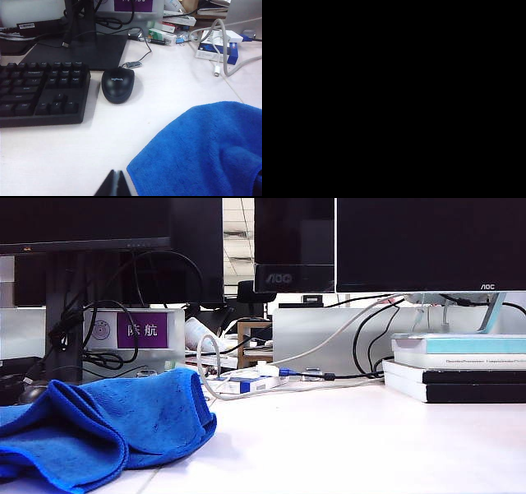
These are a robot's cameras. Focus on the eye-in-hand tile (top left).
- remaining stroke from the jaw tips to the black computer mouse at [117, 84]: 23.1 cm
